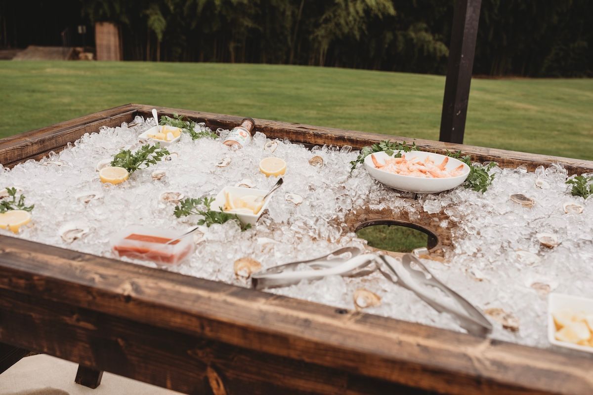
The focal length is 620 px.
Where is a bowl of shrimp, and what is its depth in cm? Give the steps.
Location: (417, 171)
Endpoints: (364, 166), (468, 175)
Size in pixels = √((468 − 364)² + (175 − 166)²) = 104 px
Actual size ≈ 24.1 cm
Distance = focal length × actual size ÷ size in pixels = 620 × 24.1 ÷ 104 = 143.7 cm
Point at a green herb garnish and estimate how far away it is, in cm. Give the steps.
Location: (205, 213)
Endpoints: (177, 205), (251, 225)
Size in pixels = √((251 − 177)² + (225 − 205)²) = 77 px
Actual size ≈ 15.2 cm
Distance = focal length × actual size ÷ size in pixels = 620 × 15.2 ÷ 77 = 122.4 cm
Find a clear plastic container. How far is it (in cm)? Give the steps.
Location: (152, 245)
Endpoints: (111, 240), (195, 250)
Size in pixels = √((195 − 111)² + (250 − 240)²) = 85 px
Actual size ≈ 14.5 cm
Distance = focal length × actual size ÷ size in pixels = 620 × 14.5 ÷ 85 = 105.8 cm
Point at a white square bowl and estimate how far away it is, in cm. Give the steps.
Location: (240, 194)
Endpoints: (216, 198), (267, 207)
Size in pixels = √((267 − 216)² + (207 − 198)²) = 52 px
Actual size ≈ 10.8 cm
Distance = focal length × actual size ÷ size in pixels = 620 × 10.8 ÷ 52 = 128.8 cm
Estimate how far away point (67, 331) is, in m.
1.011
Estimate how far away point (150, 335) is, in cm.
96.8
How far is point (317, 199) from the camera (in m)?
1.383
